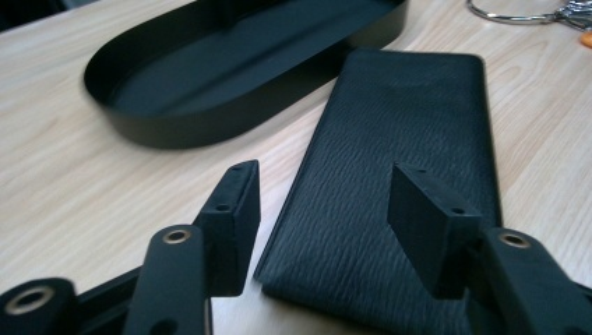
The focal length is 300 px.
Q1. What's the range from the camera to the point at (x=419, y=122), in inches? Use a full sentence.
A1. The point at (x=419, y=122) appears at a camera distance of 6.9 inches.

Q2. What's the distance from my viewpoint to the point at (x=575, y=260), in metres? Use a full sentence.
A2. Relative to the camera, the point at (x=575, y=260) sits at a depth of 0.131 metres.

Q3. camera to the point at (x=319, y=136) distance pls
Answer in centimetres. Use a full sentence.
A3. The point at (x=319, y=136) is at a depth of 17.4 centimetres.

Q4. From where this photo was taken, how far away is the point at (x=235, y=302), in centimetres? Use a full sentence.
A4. The z-distance from the camera to the point at (x=235, y=302) is 13.3 centimetres.

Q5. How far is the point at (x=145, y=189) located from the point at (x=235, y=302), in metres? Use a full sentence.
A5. Between the point at (x=145, y=189) and the point at (x=235, y=302), the distance is 0.091 metres.

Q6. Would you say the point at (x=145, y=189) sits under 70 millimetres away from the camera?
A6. Nope.

